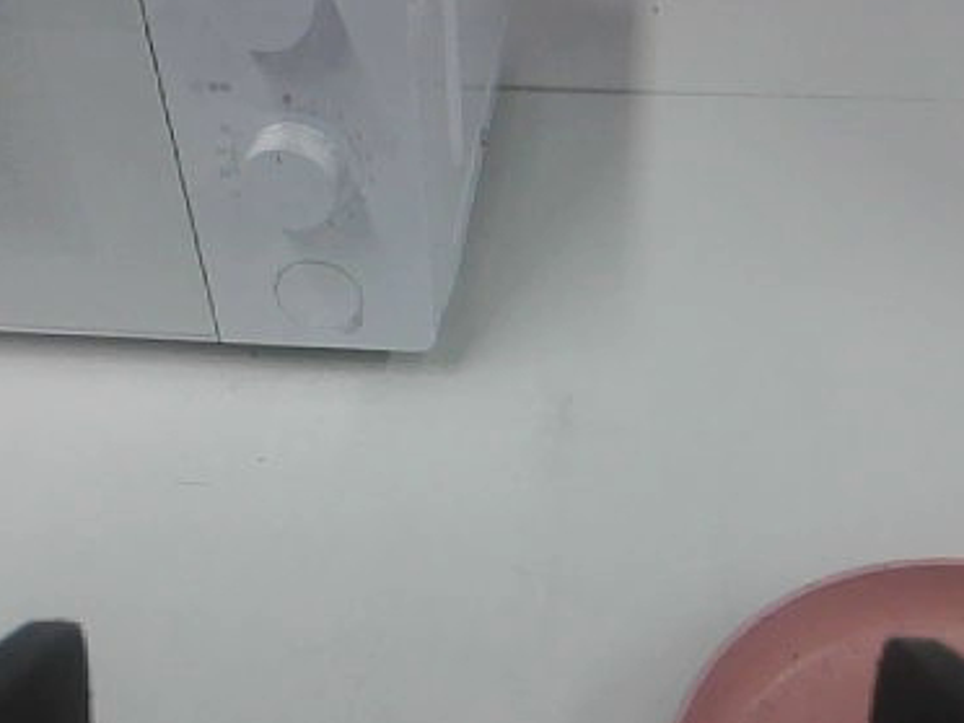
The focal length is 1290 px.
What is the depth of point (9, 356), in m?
0.58
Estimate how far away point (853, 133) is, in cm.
64.7
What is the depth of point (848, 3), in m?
0.73
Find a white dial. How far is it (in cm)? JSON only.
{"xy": [296, 182], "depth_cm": 46.3}
